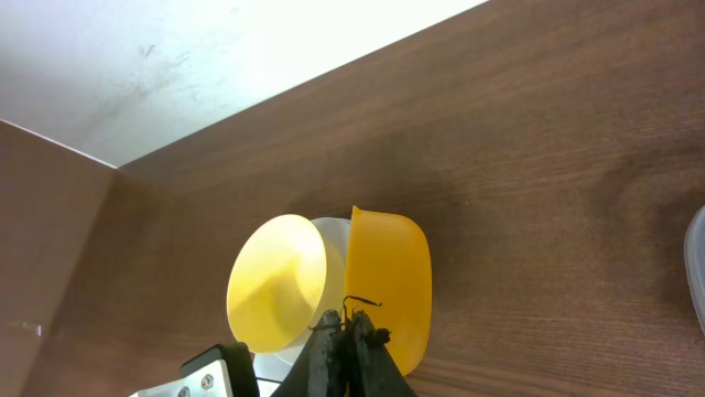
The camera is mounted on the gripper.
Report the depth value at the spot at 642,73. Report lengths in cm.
28.2 cm
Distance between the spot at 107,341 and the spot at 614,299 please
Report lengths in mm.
730 mm
